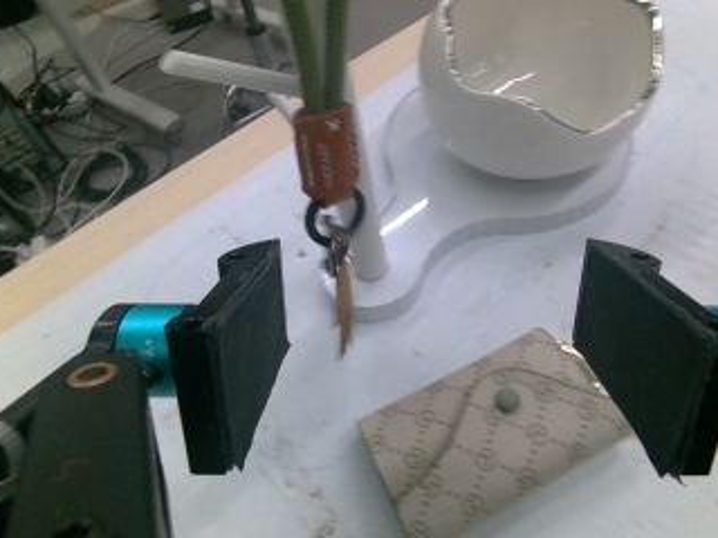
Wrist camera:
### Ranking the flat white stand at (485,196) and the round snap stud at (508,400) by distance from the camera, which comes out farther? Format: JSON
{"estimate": "flat white stand"}

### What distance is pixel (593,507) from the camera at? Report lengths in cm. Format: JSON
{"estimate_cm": 20.2}

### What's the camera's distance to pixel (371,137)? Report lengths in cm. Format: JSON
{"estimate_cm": 35.4}

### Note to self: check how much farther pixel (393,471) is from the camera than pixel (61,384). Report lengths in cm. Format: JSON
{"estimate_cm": 13.2}

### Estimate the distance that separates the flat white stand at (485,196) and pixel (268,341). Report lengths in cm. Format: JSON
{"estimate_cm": 23.1}

